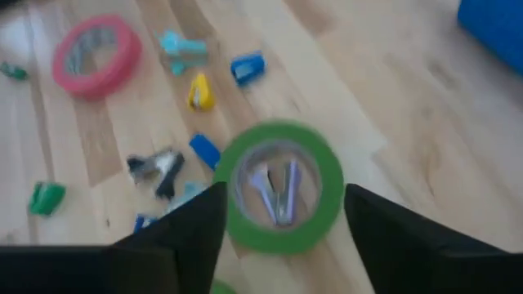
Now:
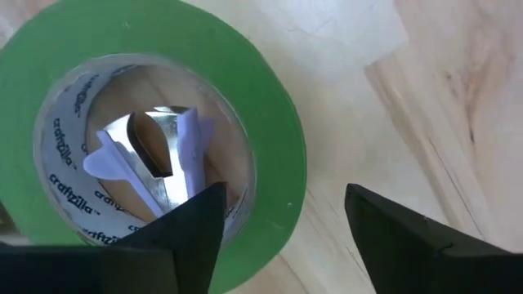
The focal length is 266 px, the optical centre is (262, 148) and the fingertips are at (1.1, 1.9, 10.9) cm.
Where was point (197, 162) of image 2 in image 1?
[294, 186]
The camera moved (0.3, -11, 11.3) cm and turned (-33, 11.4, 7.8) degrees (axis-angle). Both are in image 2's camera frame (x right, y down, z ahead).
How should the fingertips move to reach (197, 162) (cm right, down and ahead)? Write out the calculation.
Match in image 1: (294, 186)
Lens distortion: small
With the camera's turn undone = (294, 186) rotated by (33, -11.4, -7.8) degrees = (234, 23)
Parallax in y = 23 - 162 = -139 px
Pixels from centre = 23 - 148 = -125 px
Depth = (focal length * move down - pixels from centre * move ahead) / parallax = (266 * (-11) - (-125) * 11.3) / (-139) = (-2926 - (-1412.5)) / (-139) = -1513.5 / (-139) = 10.9 cm
Right of the camera = (x - centre x) * depth / focal length = (197 - 262) * 10.9 / 266 = -2.7 cm
Down from the camera = (y - centre y) * depth / focal length = (162 - 148) * 10.9 / 266 = 0.6 cm
From the fingertips = (right, down, depth) - fingertips = (-2.7, 0.6, 10.9) - (1.1, 1.9, 10.9) = (-3.8, -1.3, 0.0) cm
If I closed now, would that point be between the fingertips? maybe
